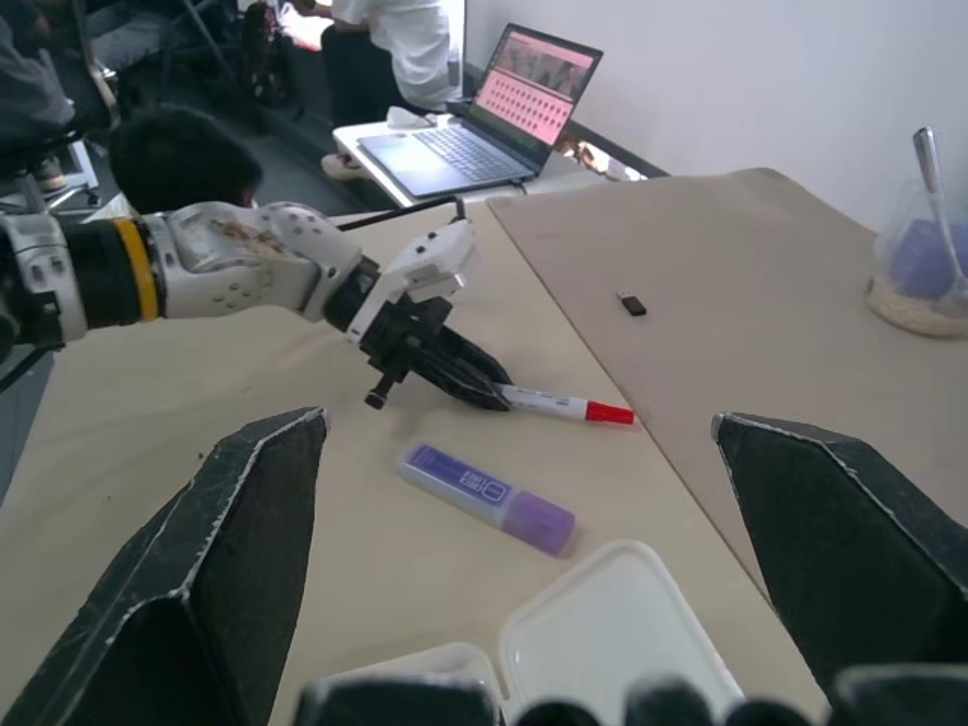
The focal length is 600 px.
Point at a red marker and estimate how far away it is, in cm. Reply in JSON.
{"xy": [580, 409], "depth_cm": 39.8}
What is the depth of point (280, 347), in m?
0.45
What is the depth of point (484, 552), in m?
0.32
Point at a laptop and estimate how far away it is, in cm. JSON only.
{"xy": [539, 74], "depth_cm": 112.1}
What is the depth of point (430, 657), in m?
0.27
